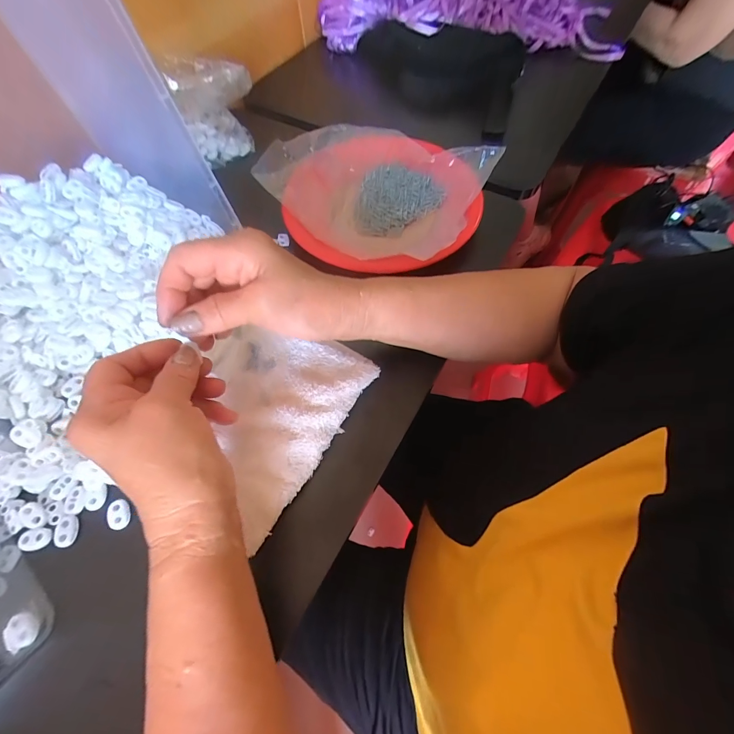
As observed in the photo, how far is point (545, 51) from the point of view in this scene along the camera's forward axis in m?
0.641

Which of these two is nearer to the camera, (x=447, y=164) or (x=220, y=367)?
(x=220, y=367)

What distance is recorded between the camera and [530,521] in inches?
9.07

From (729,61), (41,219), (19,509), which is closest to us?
(19,509)

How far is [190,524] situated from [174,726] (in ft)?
0.280

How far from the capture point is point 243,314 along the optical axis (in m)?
0.234

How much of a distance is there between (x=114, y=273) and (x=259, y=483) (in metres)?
0.256

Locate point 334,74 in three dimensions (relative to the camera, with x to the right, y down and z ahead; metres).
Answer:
(-0.061, -0.545, 0.673)

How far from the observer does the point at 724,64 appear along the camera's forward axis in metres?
0.764

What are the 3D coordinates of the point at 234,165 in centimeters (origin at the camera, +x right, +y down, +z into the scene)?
(-18.6, -28.2, 50.7)

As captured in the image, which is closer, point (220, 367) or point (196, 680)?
point (196, 680)

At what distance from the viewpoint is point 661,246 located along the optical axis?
70.5 cm

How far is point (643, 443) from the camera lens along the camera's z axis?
20.2 cm

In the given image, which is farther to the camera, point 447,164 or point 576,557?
point 447,164

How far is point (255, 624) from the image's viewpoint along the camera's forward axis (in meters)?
0.203

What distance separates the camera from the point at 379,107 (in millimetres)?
707

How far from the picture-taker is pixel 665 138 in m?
0.903

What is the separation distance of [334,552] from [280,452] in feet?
0.285

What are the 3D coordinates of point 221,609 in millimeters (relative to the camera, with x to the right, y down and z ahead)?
(-74, 124, 185)

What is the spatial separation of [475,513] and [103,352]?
1.463 ft

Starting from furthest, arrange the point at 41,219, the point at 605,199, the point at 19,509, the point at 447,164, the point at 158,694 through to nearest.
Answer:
the point at 605,199, the point at 447,164, the point at 41,219, the point at 19,509, the point at 158,694

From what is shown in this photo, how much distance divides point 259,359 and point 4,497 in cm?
22.9

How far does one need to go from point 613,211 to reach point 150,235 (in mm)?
895
